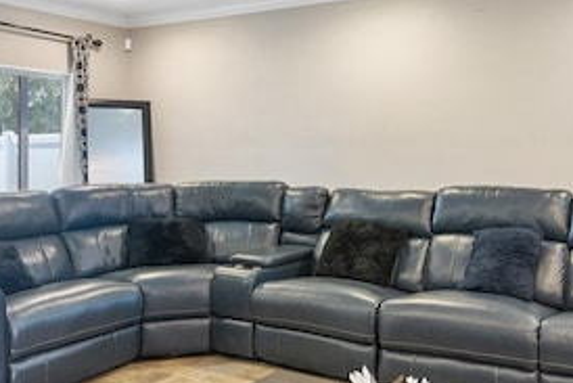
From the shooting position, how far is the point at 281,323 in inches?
155

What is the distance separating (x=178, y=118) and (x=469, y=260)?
149 inches

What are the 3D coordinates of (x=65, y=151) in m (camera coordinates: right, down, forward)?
(-2.15, -0.42, 6.37)

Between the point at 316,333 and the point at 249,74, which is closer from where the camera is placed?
the point at 316,333

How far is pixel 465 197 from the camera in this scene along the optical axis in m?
3.98

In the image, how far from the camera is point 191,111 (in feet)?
21.1

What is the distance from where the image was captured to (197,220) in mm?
4937

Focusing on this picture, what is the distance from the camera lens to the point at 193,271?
4390mm

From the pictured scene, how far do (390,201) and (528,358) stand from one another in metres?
1.55

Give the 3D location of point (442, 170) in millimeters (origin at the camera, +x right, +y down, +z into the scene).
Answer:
(1269, -177, 4848)

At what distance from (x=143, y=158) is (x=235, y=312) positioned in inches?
118

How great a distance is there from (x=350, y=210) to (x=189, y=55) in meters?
2.86

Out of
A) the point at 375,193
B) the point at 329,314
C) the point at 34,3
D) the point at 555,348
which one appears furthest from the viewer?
the point at 34,3

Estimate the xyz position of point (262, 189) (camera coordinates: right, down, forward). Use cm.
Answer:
(-17, -3, 497)

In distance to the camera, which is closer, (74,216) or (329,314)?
(329,314)

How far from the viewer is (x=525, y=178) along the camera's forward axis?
14.6 feet

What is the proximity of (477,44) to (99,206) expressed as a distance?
313cm

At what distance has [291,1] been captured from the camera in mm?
5578

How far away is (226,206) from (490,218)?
213cm

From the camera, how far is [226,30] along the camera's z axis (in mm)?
6092

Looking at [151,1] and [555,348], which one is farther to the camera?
[151,1]

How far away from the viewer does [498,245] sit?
3.61m

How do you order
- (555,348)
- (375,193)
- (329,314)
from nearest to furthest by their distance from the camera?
(555,348) → (329,314) → (375,193)
